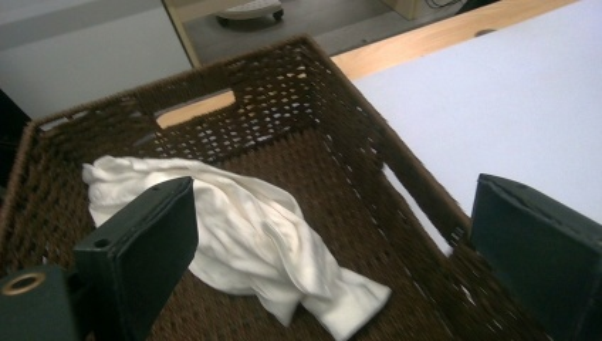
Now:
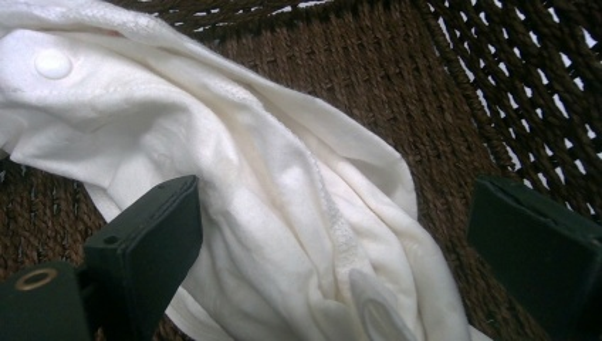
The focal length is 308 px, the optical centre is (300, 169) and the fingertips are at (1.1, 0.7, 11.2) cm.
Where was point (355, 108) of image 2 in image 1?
[288, 183]
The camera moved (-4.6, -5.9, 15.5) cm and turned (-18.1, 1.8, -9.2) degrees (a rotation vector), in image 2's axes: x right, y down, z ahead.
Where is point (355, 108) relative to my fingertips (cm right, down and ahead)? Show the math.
In image 1: (288, 183)
Lens distortion: small
With the camera's turn undone = (288, 183) rotated by (18.1, -1.8, 9.2) degrees = (284, 81)
Shift in x = 284 - 355 = -71 px
Pixels from centre = 284 - 300 = -16 px
Depth = (focal length * move right - pixels from centre * move ahead) / shift = (308 * (-4.6) - (-16) * 15.5) / (-71) = (-1416.8 - (-248)) / (-71) = -1168.8 / (-71) = 16.5 cm
Right of the camera = (x - centre x) * depth / focal length = (355 - 300) * 16.5 / 308 = 2.9 cm
Down from the camera = (y - centre y) * depth / focal length = (108 - 169) * 16.5 / 308 = -3.3 cm
Offset = (right, down, depth) - fingertips = (2.9, -3.3, 16.5) - (1.1, 0.7, 11.2) = (1.8, -4.0, 5.3) cm
Would the fingertips close on that exact spot? no
